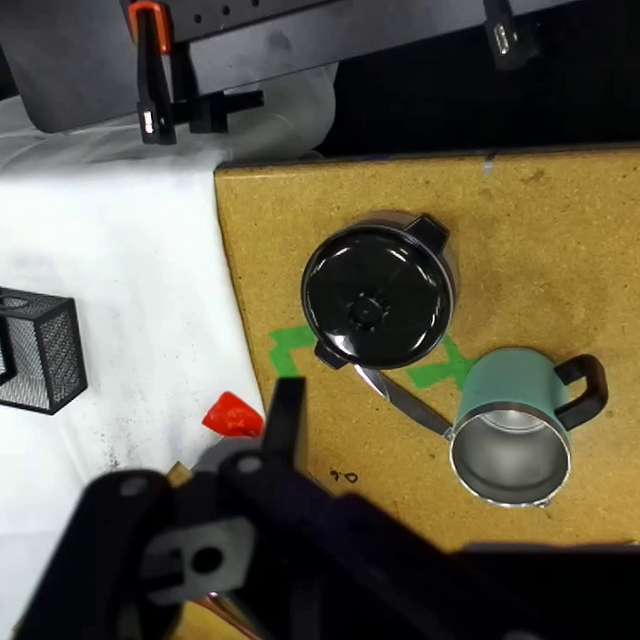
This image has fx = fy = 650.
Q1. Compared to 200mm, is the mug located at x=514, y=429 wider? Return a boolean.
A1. false

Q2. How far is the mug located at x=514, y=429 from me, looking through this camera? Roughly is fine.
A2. about 56cm

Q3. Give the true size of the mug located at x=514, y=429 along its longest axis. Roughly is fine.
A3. about 13cm

